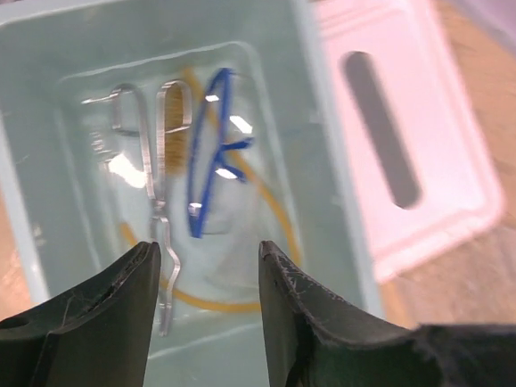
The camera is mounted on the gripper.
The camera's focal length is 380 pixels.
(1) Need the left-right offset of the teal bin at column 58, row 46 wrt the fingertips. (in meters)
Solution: 0.109 meters left
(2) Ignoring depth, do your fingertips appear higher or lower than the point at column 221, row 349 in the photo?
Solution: higher
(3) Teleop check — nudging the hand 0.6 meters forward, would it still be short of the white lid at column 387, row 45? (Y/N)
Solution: N
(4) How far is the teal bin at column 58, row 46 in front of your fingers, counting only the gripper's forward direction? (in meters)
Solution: 0.165 meters
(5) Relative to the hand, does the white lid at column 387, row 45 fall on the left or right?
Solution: right
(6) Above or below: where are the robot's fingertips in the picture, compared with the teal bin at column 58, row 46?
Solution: below
